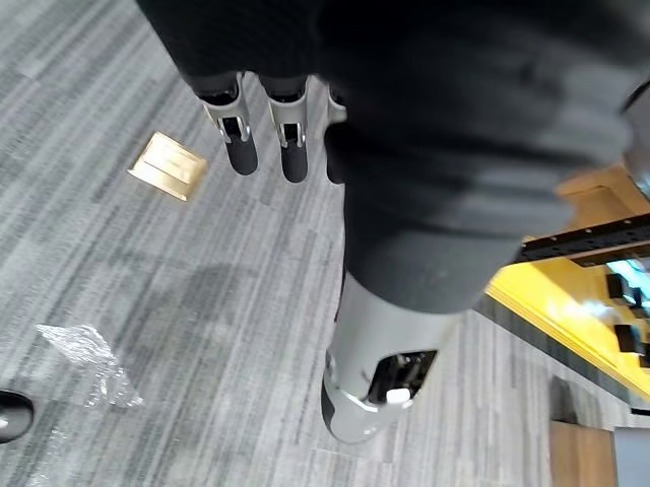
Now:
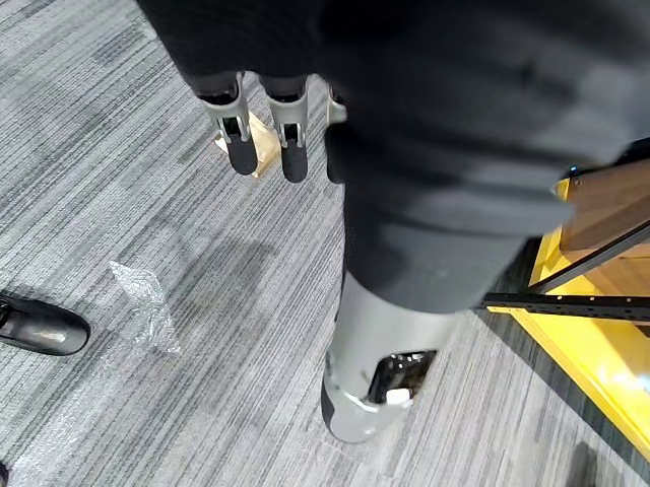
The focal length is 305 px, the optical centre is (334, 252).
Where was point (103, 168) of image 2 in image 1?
[6, 227]
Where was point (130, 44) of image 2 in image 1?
[9, 87]
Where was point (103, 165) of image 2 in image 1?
[6, 224]
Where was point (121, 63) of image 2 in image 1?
[4, 109]
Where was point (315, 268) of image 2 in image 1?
[269, 278]
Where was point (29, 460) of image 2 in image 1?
out of view
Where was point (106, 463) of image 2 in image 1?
out of view
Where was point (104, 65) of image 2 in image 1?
out of view
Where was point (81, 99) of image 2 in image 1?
out of view
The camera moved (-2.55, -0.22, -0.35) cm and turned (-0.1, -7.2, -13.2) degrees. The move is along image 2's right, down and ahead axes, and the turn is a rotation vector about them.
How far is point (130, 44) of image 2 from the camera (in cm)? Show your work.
Match in image 1: (9, 87)
Lens distortion: too large to triangulate
Estimated depth: about 64.6 cm
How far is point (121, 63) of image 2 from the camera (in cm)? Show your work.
Match in image 1: (4, 109)
Lens distortion: too large to triangulate
Estimated depth: about 63.1 cm
